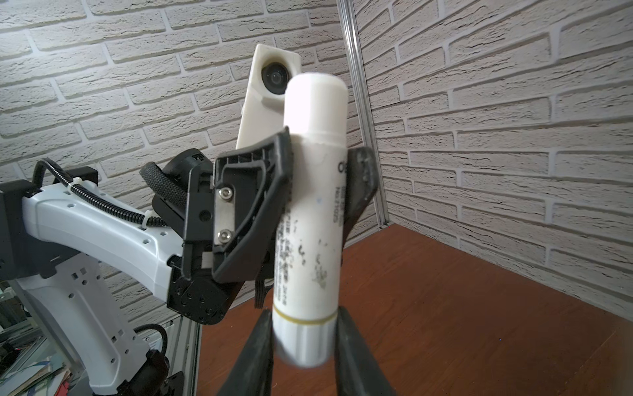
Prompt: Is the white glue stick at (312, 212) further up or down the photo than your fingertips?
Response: up

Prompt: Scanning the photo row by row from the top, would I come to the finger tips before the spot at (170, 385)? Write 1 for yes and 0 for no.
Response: 1

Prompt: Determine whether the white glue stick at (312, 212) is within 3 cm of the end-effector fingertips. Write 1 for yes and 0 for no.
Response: 0

